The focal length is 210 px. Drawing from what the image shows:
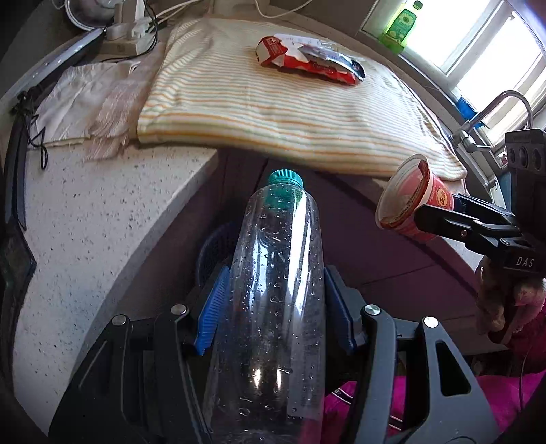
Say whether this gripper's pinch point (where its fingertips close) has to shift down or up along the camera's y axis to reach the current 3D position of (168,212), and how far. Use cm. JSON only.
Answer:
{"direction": "up", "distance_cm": 3.8}

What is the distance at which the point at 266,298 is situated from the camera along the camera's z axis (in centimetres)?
8.3

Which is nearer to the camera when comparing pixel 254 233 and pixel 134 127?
pixel 254 233

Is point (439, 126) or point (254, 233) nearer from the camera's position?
point (254, 233)

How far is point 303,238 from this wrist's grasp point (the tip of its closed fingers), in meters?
0.035

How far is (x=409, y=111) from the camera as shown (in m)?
0.317

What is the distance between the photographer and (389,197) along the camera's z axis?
156 mm

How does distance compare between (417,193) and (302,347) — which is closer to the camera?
(302,347)

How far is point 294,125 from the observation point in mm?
206

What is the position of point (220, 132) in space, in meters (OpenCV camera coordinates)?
(-0.047, -0.073, 0.170)

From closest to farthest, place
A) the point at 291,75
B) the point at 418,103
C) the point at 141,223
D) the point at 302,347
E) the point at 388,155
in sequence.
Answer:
the point at 302,347, the point at 141,223, the point at 388,155, the point at 291,75, the point at 418,103

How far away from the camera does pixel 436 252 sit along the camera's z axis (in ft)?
0.836

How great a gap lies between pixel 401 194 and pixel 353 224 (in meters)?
0.200

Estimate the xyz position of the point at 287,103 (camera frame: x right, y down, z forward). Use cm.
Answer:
(1.6, -12.9, 21.7)

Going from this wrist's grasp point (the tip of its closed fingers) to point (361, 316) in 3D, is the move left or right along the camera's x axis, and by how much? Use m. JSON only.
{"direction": "right", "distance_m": 0.035}

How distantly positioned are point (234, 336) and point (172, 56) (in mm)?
328

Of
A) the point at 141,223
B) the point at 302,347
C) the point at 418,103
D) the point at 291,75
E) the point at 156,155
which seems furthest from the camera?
the point at 418,103

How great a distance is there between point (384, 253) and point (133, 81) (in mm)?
480

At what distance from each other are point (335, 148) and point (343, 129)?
36mm

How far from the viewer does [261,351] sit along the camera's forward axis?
0.215 feet

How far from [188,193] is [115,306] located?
0.121 meters

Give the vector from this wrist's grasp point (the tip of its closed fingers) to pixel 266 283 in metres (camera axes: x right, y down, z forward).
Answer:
(-0.003, -0.006, -0.042)

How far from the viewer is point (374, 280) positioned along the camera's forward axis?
44.5cm

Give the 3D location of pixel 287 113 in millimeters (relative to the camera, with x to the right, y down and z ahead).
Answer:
(14, -111, 208)

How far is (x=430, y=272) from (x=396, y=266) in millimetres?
74

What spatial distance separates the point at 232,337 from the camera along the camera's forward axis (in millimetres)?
72

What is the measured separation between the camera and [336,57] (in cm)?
25.3
